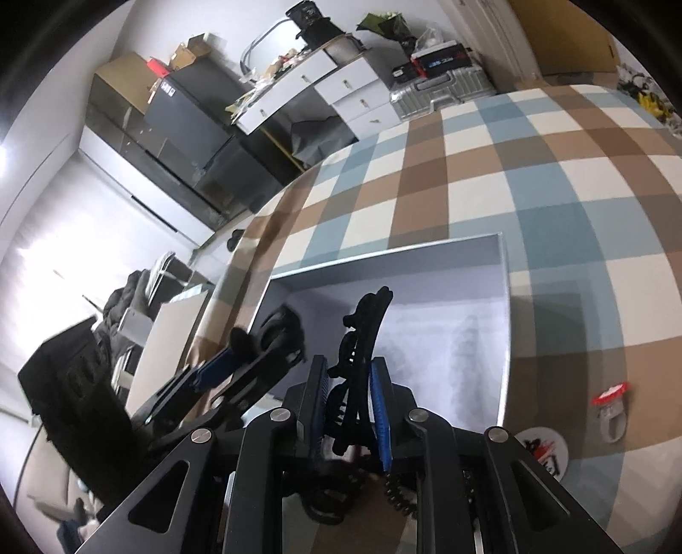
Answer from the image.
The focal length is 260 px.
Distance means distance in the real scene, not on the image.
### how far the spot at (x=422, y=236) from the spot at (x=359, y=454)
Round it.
8 in

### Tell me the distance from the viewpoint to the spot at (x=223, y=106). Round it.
55 in

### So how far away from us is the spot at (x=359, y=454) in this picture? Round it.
6 in

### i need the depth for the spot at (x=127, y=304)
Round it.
55 in

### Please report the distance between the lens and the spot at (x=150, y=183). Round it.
80 in

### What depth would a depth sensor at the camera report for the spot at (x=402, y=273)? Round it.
6 in

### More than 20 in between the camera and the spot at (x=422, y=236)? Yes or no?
no

